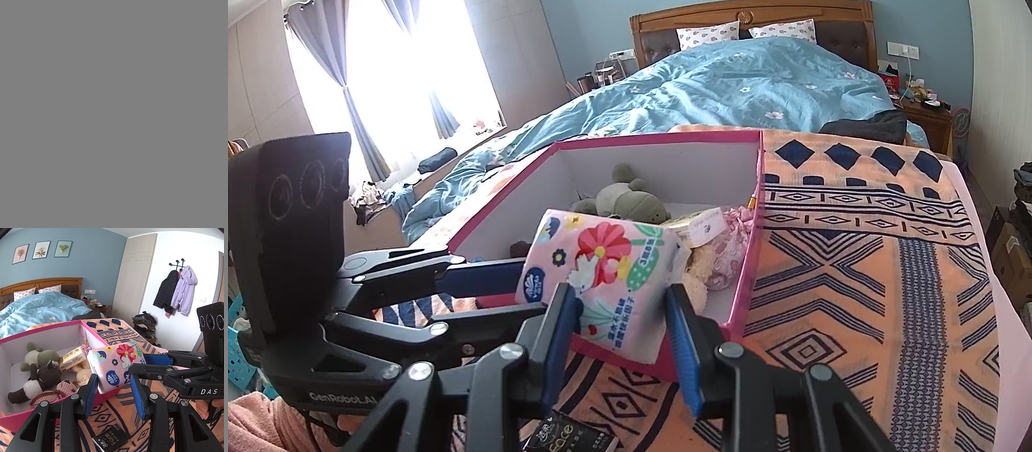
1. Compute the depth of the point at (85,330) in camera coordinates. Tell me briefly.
Around 330 millimetres.
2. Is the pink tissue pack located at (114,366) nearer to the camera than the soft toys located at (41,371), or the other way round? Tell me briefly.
Looks like the pink tissue pack.
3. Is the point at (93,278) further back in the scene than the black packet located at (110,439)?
Yep.
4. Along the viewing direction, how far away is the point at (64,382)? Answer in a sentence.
It's 189 millimetres away.
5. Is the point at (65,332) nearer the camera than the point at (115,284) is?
Yep.
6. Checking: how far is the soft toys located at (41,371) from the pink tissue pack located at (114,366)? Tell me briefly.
approx 176 millimetres
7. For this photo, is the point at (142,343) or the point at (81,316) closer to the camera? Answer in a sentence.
The point at (142,343) is the nearer one.
